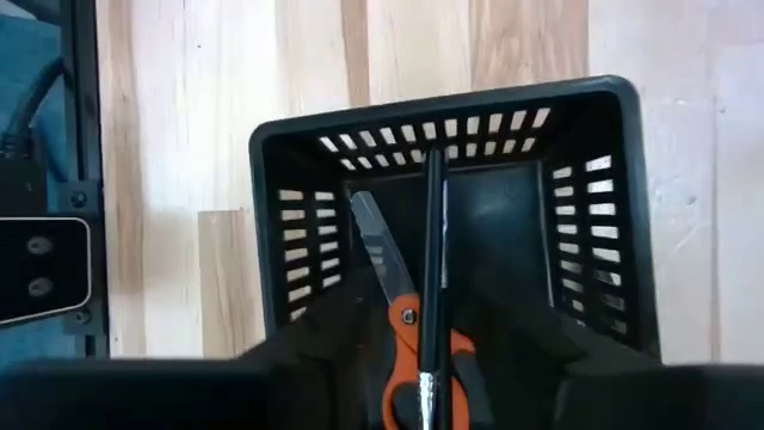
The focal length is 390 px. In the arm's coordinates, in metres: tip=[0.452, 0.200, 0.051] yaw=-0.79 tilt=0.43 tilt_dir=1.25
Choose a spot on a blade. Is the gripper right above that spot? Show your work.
Blade: at (380, 245)
Going straight down, the gripper lands at: (419, 281)
Offset right in the image: about -0.021 m
Offset up in the image: about 0.007 m
Image right, in the arm's axes = (cos(yaw), sin(yaw)) = (cos(-0.79), sin(-0.79)) = (0.704, -0.710)
Image up, in the arm's axes = (-sin(yaw), cos(yaw)) = (0.710, 0.704)
Move = offset right * image right + offset up * image up = -0.021 * (0.704, -0.710) + 0.007 * (0.710, 0.704) = (-0.010, 0.020) m
Target = tip + move = (0.452, 0.200) + (-0.010, 0.020) = (0.442, 0.220) m
Distance to move = sqrt((-0.010)^2 + 0.020^2) = 0.022 m
Lined up (within 0.02 m)? 0.022 >= 0.02, so no
